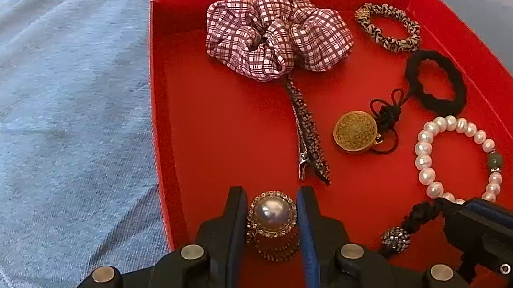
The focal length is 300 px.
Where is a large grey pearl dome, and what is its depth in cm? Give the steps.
Pixel: (273, 210)
Opposite edges: (255, 204), (288, 220)
Apparent size = √((288 − 255)² + (220 − 204)²) = 37 px
Physical size ≈ 1.6 cm
Distance = focal length × physical size ÷ apparent size = 300 × 1.6 ÷ 37 = 13.0 cm
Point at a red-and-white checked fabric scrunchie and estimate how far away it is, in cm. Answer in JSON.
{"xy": [267, 36], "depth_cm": 16.6}
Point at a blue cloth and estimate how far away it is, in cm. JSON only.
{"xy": [25, 184], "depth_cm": 13.3}
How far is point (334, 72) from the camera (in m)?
0.195
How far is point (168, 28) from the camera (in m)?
0.203
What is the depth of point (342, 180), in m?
0.150
